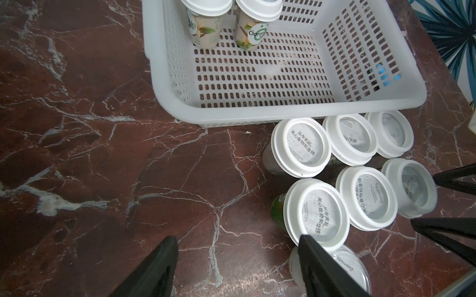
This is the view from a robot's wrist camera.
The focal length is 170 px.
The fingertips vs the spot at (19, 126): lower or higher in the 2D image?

Lower

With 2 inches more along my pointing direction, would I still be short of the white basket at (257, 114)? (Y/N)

Y

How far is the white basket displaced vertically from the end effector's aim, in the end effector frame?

1.7 inches up

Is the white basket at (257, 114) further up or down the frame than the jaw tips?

Up

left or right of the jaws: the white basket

Right

